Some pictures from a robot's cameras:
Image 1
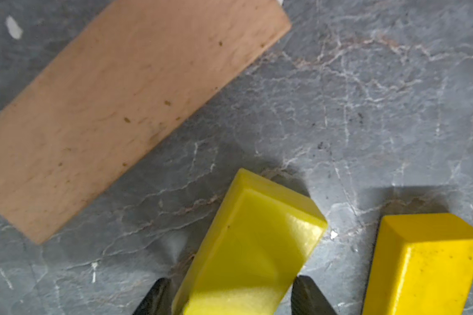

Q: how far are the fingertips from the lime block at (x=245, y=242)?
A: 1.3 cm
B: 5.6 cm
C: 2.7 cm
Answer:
C
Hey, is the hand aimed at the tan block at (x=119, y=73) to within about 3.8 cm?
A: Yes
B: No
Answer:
B
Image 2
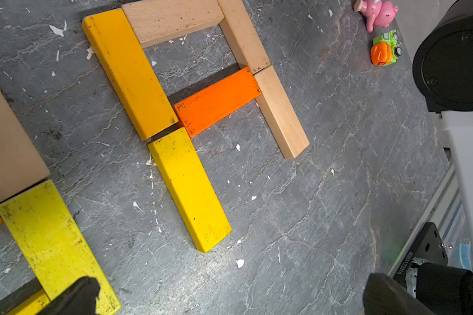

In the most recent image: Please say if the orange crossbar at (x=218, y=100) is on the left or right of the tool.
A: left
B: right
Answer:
A
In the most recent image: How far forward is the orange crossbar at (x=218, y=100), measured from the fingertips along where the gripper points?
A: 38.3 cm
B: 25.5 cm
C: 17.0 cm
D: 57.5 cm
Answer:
C
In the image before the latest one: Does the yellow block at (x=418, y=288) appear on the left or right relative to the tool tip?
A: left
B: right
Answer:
B
